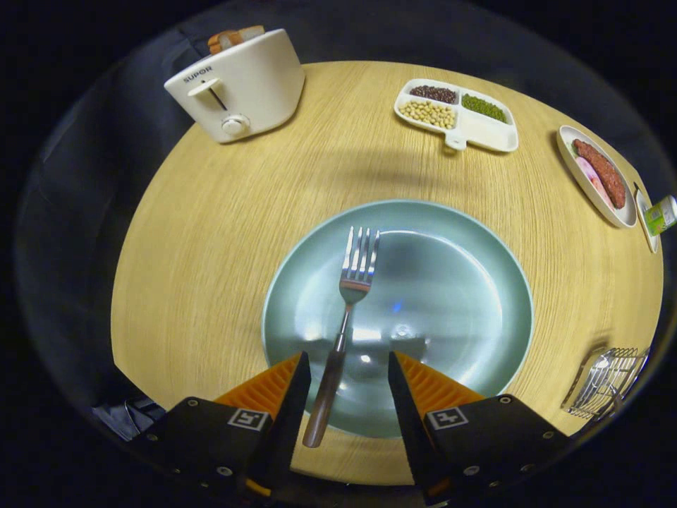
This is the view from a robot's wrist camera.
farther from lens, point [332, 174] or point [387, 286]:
point [332, 174]
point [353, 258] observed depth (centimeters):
17.5
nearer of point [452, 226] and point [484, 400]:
point [484, 400]
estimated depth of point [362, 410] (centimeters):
14.2
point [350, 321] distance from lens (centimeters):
16.7
